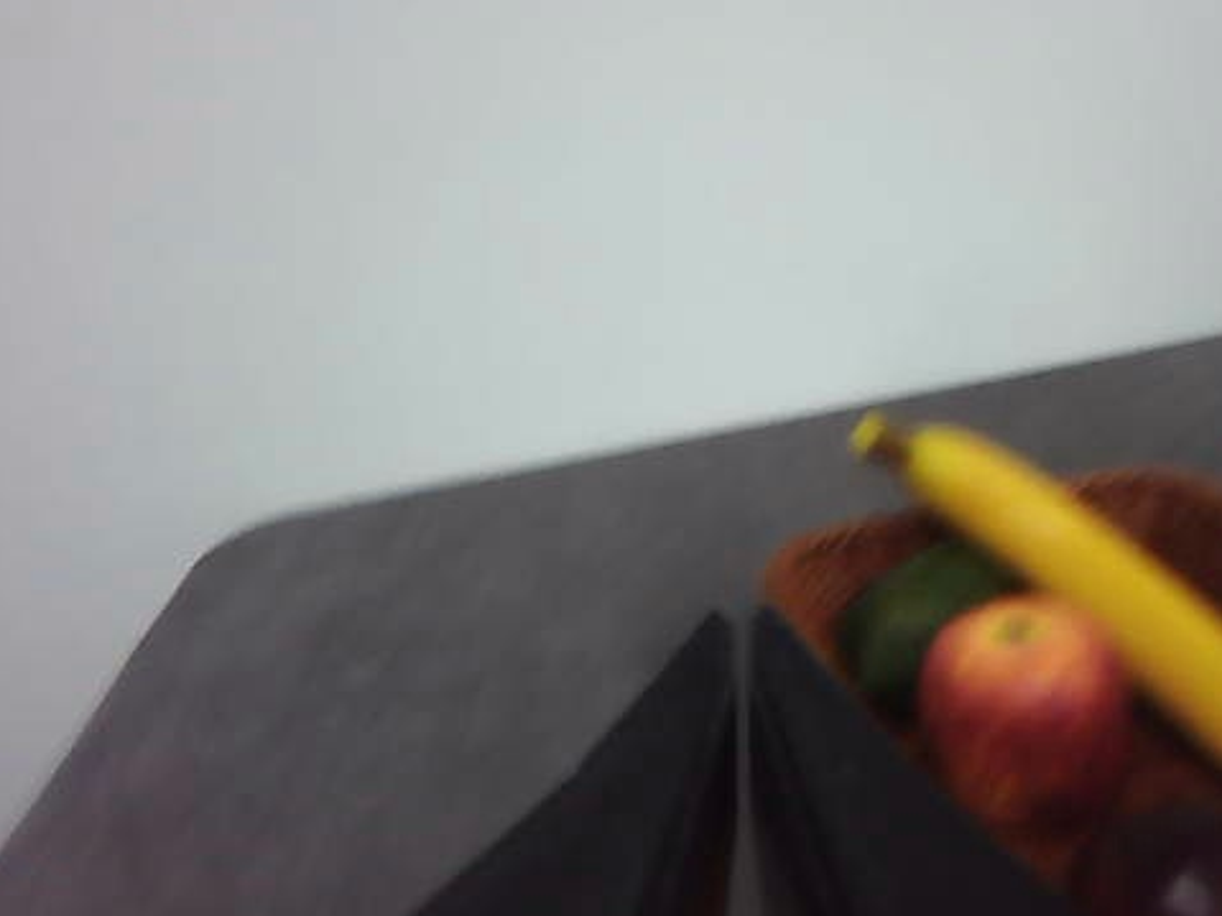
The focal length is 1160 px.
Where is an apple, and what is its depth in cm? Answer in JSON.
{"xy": [1021, 685], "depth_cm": 36.1}
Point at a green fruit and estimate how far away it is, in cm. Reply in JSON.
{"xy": [886, 631], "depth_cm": 42.6}
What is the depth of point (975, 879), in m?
0.07
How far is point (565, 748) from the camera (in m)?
0.49
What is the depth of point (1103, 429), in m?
0.69
